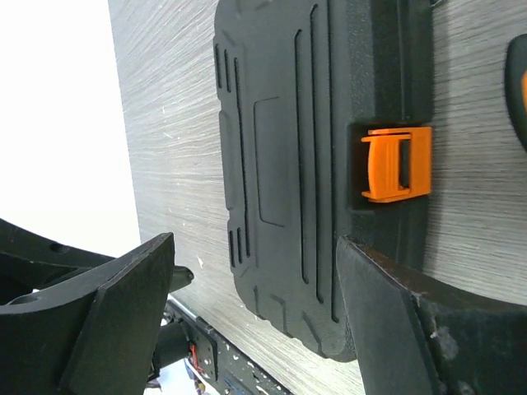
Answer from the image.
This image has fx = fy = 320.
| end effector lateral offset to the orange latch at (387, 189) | Right 2.6 in |
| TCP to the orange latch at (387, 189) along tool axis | 0.9 in |
